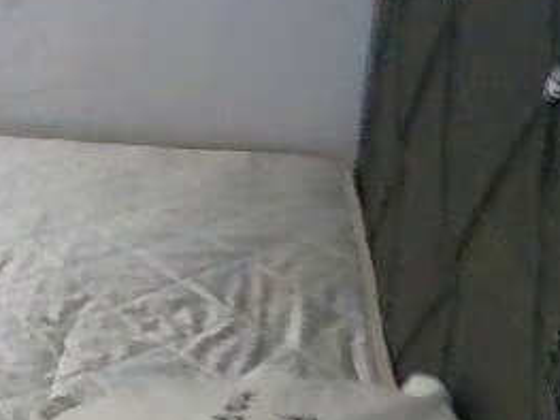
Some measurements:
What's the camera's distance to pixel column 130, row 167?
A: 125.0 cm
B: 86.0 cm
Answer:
A
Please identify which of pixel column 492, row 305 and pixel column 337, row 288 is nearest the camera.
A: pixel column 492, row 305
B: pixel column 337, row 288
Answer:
A
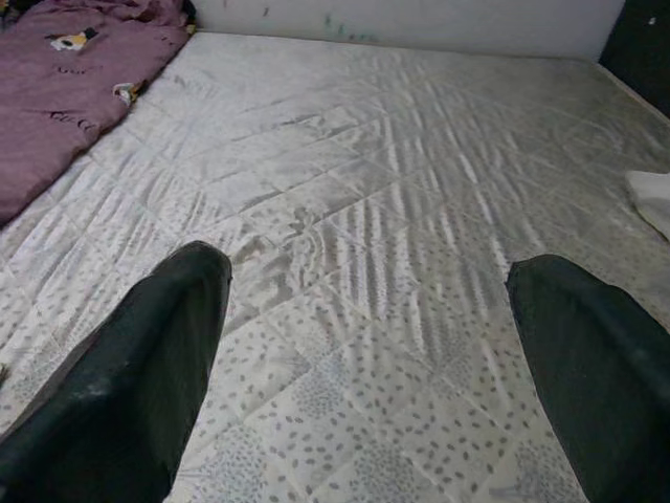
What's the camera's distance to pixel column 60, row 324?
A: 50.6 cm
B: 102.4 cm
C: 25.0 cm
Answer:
A
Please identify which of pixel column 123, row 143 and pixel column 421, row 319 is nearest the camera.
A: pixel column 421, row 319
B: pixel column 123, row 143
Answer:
A
